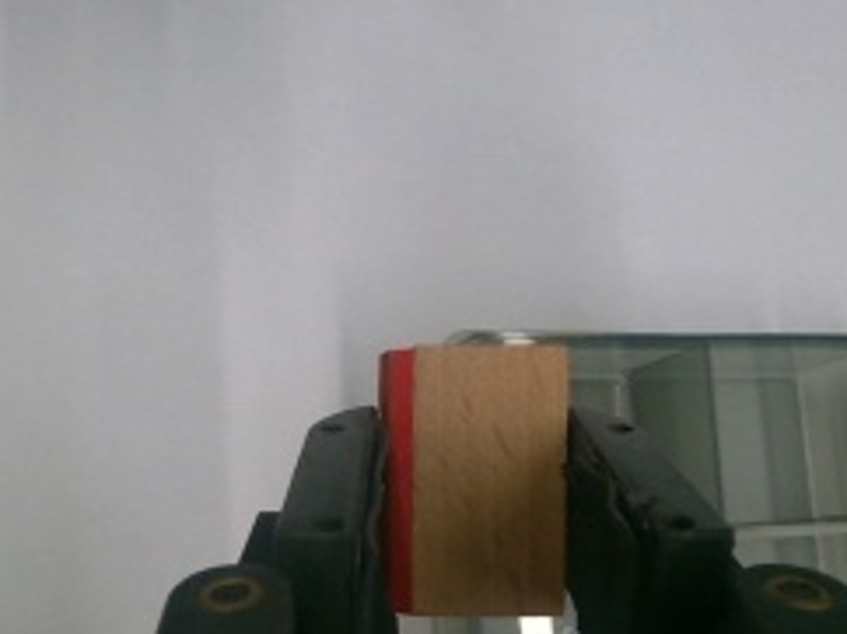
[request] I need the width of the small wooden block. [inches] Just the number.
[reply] 0.8
